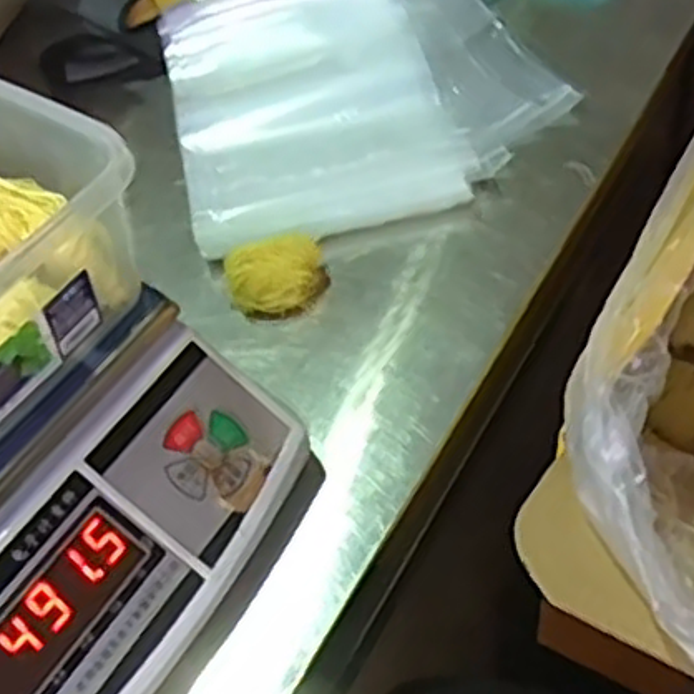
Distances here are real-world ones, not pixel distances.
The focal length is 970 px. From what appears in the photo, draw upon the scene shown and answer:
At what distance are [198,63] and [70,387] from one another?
1.449 ft

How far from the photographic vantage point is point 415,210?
27.51 inches

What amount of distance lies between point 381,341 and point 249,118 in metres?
0.254

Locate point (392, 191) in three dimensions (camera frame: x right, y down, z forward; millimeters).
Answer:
(34, -115, 716)

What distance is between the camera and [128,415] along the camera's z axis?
51.4cm

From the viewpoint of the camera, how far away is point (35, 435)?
1.605ft

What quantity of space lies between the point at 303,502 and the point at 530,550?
159 millimetres

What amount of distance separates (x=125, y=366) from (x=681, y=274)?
0.290 meters

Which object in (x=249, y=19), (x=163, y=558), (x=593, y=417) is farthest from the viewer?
(x=249, y=19)

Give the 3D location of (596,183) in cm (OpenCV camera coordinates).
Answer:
(18.8, -12.3, 72.0)

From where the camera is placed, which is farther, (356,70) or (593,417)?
(356,70)

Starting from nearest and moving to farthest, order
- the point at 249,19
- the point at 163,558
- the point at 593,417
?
the point at 593,417 → the point at 163,558 → the point at 249,19

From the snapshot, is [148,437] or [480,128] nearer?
[148,437]

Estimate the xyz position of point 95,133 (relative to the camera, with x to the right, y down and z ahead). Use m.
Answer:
(-0.122, -0.104, 0.476)

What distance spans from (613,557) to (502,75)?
463mm

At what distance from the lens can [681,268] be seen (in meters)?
0.474

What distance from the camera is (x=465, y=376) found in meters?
0.615

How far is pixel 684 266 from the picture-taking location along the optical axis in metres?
0.474

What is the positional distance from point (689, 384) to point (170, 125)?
1.553ft

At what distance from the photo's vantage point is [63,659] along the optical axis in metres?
0.471

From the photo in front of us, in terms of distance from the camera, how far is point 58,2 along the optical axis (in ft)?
2.855

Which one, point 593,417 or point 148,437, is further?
point 148,437

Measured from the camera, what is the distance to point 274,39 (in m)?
0.862
